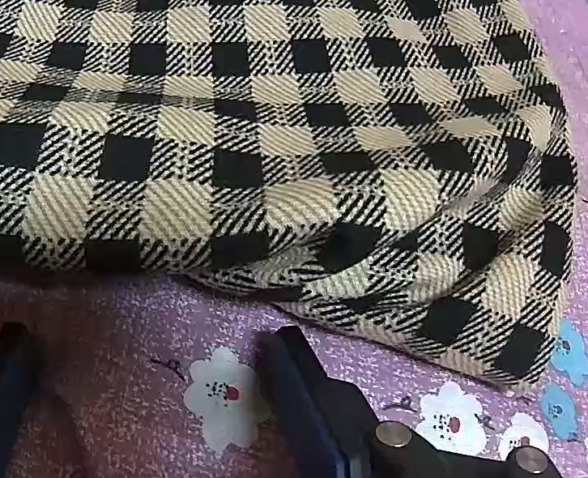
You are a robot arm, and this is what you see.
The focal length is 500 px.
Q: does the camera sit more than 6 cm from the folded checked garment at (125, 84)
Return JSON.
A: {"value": true}
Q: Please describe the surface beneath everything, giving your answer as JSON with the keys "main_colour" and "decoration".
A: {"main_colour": "purple", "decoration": "flowers"}
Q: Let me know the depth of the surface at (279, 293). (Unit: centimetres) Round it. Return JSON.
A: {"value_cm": 12}
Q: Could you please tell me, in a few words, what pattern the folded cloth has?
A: Black and cream checks
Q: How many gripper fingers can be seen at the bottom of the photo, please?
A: There are two gripper fingers in view.
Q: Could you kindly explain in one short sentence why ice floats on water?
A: Ice floats because it is less dense than liquid water.
